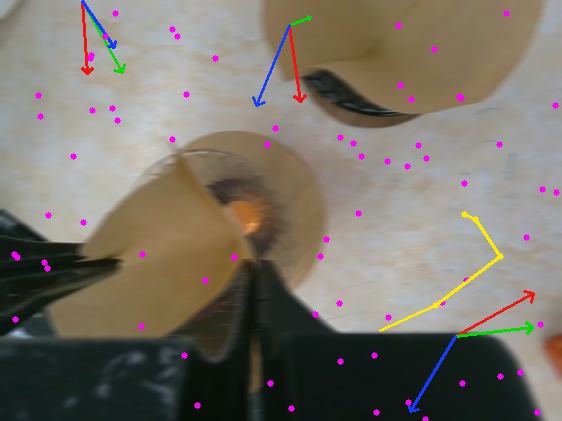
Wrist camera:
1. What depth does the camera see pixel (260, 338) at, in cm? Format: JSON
{"result_cm": 7.4}
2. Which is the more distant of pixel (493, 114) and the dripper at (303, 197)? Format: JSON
{"result": "pixel (493, 114)"}
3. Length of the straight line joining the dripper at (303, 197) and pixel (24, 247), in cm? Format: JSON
{"result_cm": 15.4}
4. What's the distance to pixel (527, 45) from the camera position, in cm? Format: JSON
{"result_cm": 14.4}
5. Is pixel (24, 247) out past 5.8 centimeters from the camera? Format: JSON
{"result": true}
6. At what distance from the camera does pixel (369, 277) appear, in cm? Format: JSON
{"result_cm": 38.4}
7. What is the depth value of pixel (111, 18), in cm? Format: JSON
{"result_cm": 38.5}
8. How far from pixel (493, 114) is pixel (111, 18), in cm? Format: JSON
{"result_cm": 38.5}
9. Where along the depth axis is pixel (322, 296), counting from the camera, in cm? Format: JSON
{"result_cm": 39.5}
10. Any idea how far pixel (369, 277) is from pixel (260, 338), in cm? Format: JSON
{"result_cm": 32.7}
